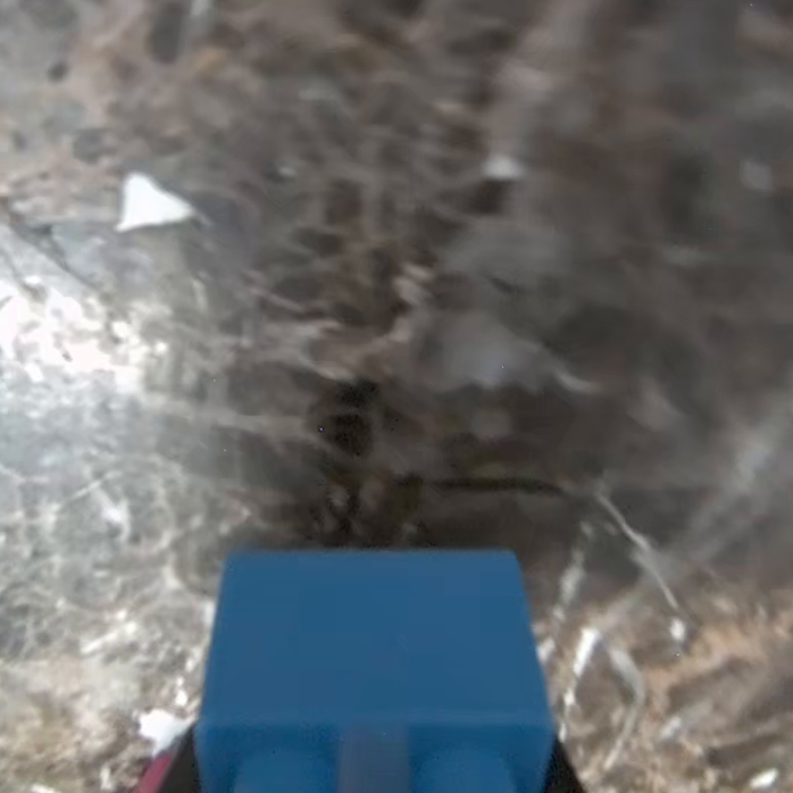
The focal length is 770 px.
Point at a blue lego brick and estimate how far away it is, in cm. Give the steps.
Position in the image: (375, 719)
Endpoints: (198, 765), (548, 765)
Size in pixels = 548 − 198 = 350 px
Actual size ≈ 3.4 cm
Depth = focal length × actual size / size in pixels = 770 × 3.4 / 350 = 7.5 cm
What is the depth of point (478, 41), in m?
0.08
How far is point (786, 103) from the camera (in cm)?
8.1
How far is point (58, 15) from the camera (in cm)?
7.6
